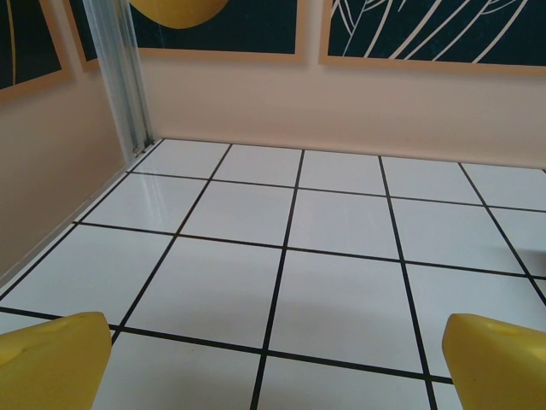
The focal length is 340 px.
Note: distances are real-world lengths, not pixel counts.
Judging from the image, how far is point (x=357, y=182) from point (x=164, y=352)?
269 millimetres.
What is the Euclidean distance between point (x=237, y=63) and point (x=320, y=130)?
144 millimetres.
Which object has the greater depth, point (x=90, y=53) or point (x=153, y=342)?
Point (x=90, y=53).
